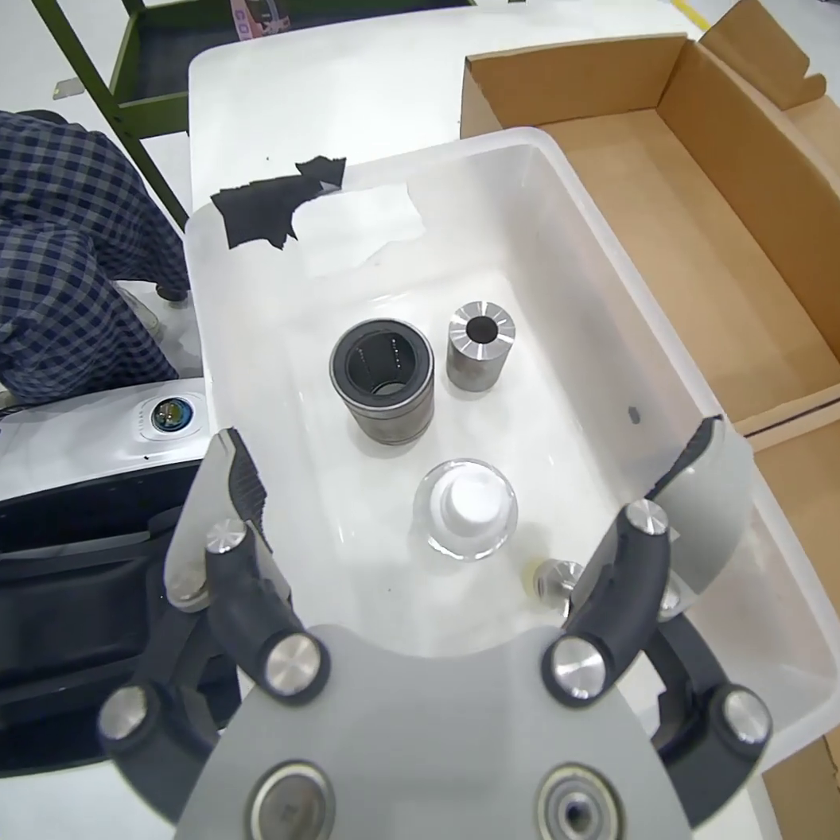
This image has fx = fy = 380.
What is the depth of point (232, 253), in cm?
20.3
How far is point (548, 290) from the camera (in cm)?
24.4
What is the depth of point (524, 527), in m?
0.229
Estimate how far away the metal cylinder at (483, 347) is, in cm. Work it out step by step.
Real size ≈ 3.5 cm
Edges: (449, 333), (506, 358)
Size in the image = √((506 - 449)² + (358 - 333)²) = 62 px
Distance = focal length × real size / size in the image = 380 × 3.5 / 62 = 21.5 cm
